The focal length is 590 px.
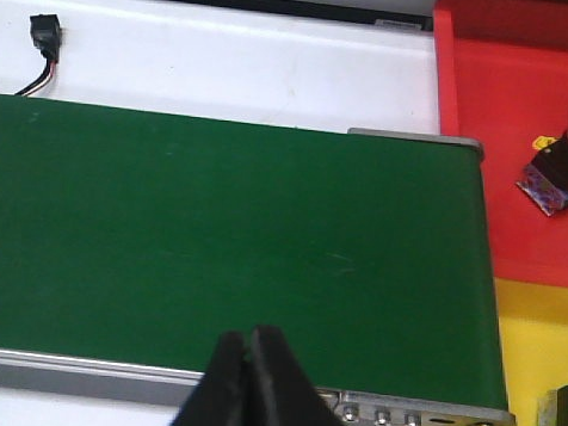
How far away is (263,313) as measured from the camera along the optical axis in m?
0.28

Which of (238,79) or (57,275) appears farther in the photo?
(238,79)

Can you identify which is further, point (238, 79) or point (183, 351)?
point (238, 79)

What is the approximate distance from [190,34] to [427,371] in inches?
12.84

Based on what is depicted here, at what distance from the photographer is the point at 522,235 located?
0.40 metres

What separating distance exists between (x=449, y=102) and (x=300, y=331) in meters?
0.21

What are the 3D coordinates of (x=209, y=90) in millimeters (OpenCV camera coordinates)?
(-57, -93, 444)

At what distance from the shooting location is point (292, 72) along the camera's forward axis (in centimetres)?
46.2

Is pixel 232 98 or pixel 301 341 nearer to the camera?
pixel 301 341

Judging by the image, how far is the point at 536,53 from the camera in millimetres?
491

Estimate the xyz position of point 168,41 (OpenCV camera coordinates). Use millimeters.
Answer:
(-92, -138, 468)

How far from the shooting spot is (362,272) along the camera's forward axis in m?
0.30

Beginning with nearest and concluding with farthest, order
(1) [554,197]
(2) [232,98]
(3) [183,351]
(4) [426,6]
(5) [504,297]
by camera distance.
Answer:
(3) [183,351] < (5) [504,297] < (1) [554,197] < (2) [232,98] < (4) [426,6]

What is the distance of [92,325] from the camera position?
273 mm

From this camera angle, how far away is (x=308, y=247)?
306 mm

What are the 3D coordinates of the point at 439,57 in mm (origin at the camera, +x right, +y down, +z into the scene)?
(113, -113, 439)

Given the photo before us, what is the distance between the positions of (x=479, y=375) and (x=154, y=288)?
0.16 m

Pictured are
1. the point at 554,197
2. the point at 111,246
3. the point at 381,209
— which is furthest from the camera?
the point at 554,197

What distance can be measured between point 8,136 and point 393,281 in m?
0.22

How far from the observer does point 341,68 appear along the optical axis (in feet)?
1.54

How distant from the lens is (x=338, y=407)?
0.27 m

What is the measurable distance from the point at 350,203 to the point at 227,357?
0.23 meters

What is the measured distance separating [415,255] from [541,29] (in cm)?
27.1
